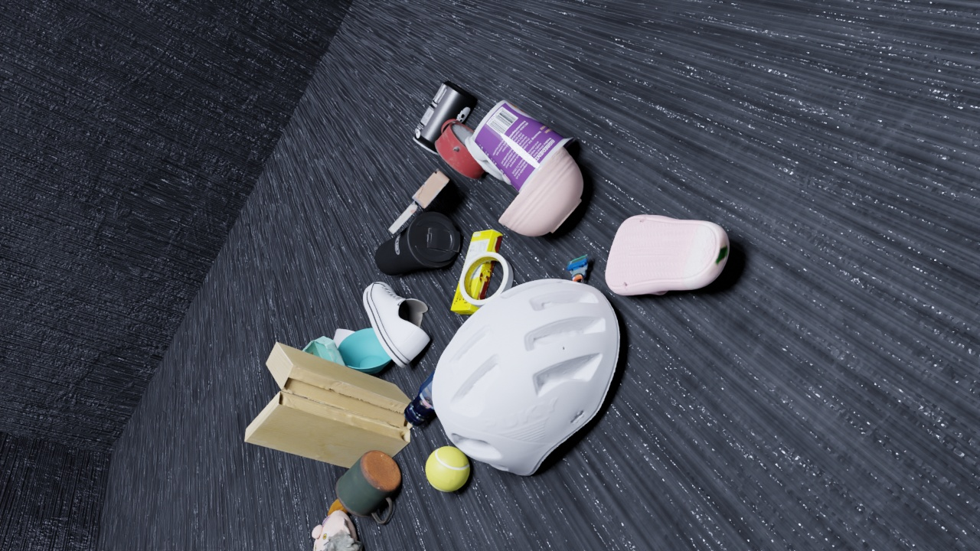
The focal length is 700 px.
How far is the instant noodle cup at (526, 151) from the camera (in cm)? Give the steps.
Edges: (483, 117), (549, 157)
Real size parallel to the image plane ≈ 12.4 cm
Size in the image = √((549 - 483)² + (157 - 117)²) = 77 px
Distance from the camera = focal length × real size / size in the image = 700 × 12.4 / 77 = 112.7 cm
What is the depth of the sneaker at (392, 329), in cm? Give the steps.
Edges: (372, 282), (414, 359)
Real size parallel to the image plane ≈ 16.7 cm
Size in the image = √((414 - 372)² + (359 - 282)²) = 88 px
Distance from the camera = focal length × real size / size in the image = 700 × 16.7 / 88 = 132.8 cm
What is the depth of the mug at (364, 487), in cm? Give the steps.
Edges: (380, 450), (357, 516)
Real size parallel to the image plane ≈ 11.6 cm
Size in the image = √((380 - 357)² + (516 - 450)²) = 70 px
Distance from the camera = focal length × real size / size in the image = 700 × 11.6 / 70 = 116.0 cm
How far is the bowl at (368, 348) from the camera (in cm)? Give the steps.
Edges: (351, 332), (376, 373)
Real size parallel to the image plane ≈ 9.6 cm
Size in the image = √((376 - 351)² + (373 - 332)²) = 48 px
Distance from the camera = focal length × real size / size in the image = 700 × 9.6 / 48 = 140.0 cm
